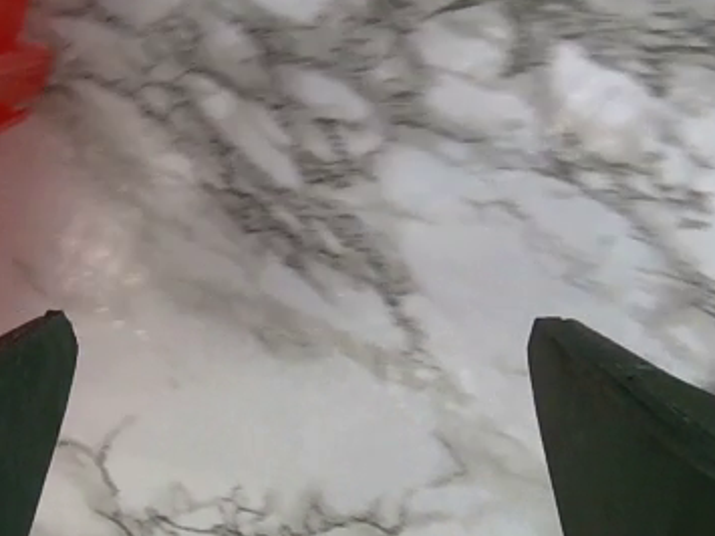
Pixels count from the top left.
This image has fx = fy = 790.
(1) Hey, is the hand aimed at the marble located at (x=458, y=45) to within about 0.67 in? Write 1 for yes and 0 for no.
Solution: 0
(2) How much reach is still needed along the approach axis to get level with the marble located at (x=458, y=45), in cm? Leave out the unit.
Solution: 9.4
